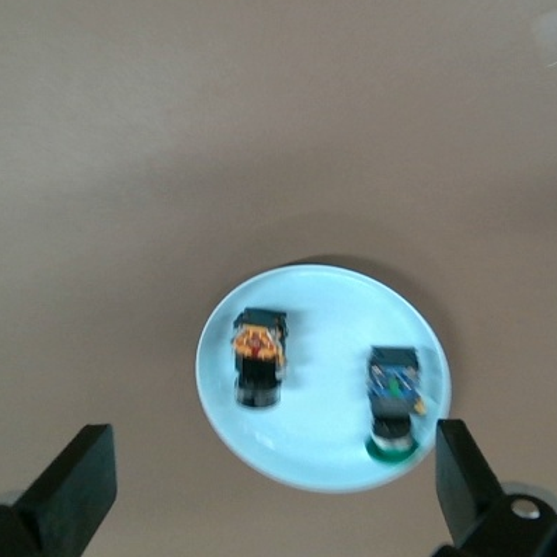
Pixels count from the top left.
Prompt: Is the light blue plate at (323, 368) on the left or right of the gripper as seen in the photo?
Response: Right

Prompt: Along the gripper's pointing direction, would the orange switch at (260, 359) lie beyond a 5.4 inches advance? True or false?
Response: True

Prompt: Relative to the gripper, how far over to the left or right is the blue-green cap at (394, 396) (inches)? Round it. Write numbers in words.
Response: Three inches to the right

